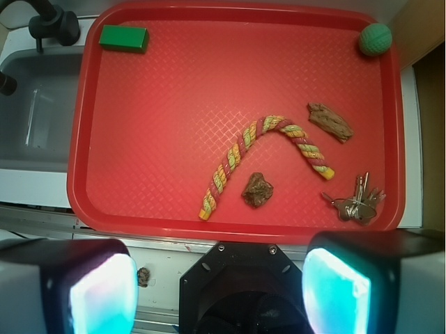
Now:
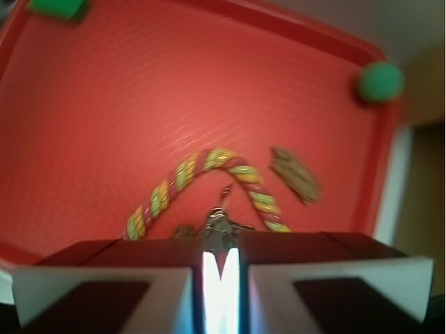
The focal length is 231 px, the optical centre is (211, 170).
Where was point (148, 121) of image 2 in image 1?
[212, 106]
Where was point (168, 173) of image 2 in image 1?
[236, 138]
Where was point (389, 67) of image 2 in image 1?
[379, 26]
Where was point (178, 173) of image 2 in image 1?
[244, 136]
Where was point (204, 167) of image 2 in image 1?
[262, 129]
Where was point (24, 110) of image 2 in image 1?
[121, 117]
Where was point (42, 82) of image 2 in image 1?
[130, 95]
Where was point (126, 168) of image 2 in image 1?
[203, 141]
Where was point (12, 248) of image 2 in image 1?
[129, 218]
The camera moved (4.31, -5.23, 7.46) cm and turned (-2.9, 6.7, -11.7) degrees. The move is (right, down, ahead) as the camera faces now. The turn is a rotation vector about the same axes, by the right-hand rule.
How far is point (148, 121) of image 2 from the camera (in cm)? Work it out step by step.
In image 1: (212, 106)
Lens distortion: small
Corrected for the turn = (212, 106) rotated by (2.9, -6.7, 11.7) degrees = (199, 92)
Shift in x = 199 − 148 = 51 px
Pixels from centre = 199 − 211 = -12 px
Depth = (focal length × move right − pixels from centre × move ahead) / shift = (231 × 4.31 − (-12) × 7.46) / 51 = (995.61 − (-89.52)) / 51 = 1085.13 / 51 = 21.3 cm
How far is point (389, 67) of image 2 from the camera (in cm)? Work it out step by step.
In image 1: (379, 26)
Lens distortion: too large to triangulate
Depth by eye ≈ 20.4 cm
